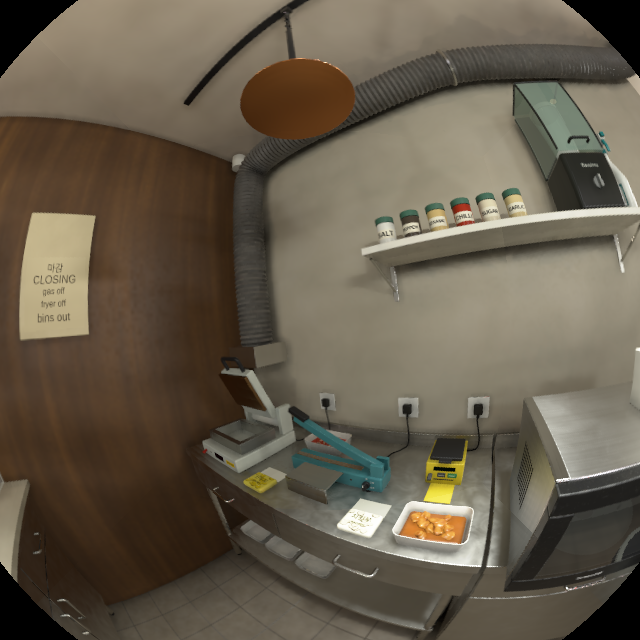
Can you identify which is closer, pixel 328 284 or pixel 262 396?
pixel 262 396

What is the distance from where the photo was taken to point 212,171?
48.82 inches

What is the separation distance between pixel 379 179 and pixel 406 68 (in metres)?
0.56

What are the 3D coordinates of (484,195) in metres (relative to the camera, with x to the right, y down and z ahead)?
(0.466, -0.352, 0.510)

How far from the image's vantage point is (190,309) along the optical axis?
3.670 ft

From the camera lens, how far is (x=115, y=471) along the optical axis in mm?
649

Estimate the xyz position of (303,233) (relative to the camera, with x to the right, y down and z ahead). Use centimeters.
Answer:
(-8.1, -42.6, 113.8)

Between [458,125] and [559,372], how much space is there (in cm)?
101.9

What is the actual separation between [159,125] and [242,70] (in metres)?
0.57

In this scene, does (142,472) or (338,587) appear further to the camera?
(142,472)

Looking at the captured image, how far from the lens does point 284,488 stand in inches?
26.49

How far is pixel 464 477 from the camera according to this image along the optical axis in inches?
21.94

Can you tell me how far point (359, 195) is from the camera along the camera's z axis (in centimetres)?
94.8

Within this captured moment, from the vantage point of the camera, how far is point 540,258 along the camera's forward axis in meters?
0.56

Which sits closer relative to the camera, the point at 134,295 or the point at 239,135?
the point at 134,295

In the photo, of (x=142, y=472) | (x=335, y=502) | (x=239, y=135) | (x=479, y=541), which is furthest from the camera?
(x=239, y=135)

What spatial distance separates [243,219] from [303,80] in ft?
3.19

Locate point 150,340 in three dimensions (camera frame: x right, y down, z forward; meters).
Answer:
(-0.785, 0.095, 0.927)

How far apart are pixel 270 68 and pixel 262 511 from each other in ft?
3.71

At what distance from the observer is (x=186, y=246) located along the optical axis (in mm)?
1113

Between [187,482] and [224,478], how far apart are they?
0.46 metres

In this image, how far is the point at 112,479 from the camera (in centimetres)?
62.3

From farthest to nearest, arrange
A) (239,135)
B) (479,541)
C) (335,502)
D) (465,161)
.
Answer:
1. (239,135)
2. (465,161)
3. (335,502)
4. (479,541)
